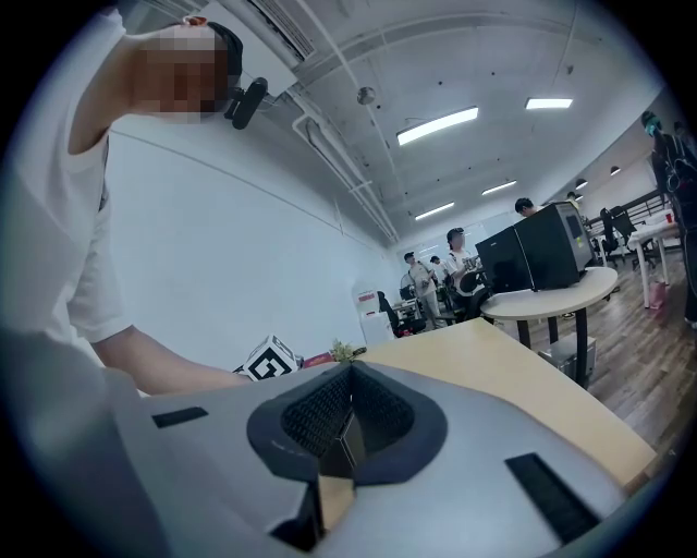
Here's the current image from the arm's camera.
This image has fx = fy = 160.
Q: If you measured straight from the spot at pixel (338, 289) to the spot at pixel (412, 330) with a ruler, what would you get?
A: 118 centimetres or so.
Q: what is distance of the spot at pixel (412, 330) to the camera
A: The camera is 212 centimetres from the spot at pixel (412, 330).
Q: Report the depth value at the spot at pixel (374, 167).
A: Depth: 328 centimetres.
Q: Could you estimate how much farther the spot at pixel (376, 140) is from the camera than the spot at pixel (338, 289)?
A: Around 67 centimetres, I think.
Q: Q: distance between the spot at pixel (298, 183) and the spot at pixel (228, 365)?
A: Roughly 195 centimetres in a straight line.
Q: Find how much deeper the spot at pixel (298, 183) is than the spot at pixel (228, 365) in this image.
A: Depth difference is 116 centimetres.
Q: Estimate how far from the lens the spot at pixel (298, 195) is.
A: It's roughly 168 centimetres from the lens.
Q: what is distance between the spot at pixel (298, 195) and the spot at pixel (376, 140)
A: It's about 213 centimetres.
